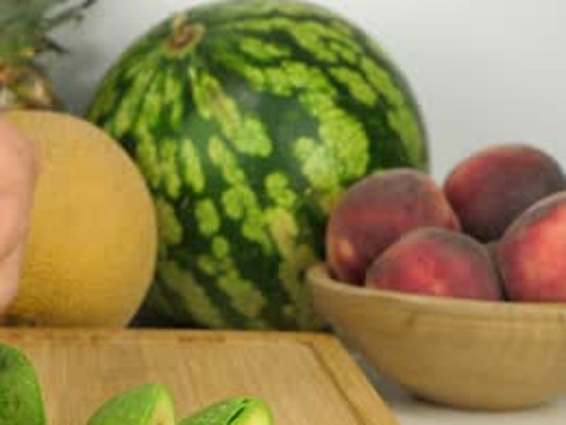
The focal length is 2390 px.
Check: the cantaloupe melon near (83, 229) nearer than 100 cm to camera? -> no
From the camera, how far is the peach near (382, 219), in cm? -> I'd say 143.7 cm.
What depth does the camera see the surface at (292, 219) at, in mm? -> 1530 mm, roughly.
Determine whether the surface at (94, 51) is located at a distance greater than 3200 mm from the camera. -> no
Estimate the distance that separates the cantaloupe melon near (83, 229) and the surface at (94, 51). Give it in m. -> Around 0.311 m, point to point.
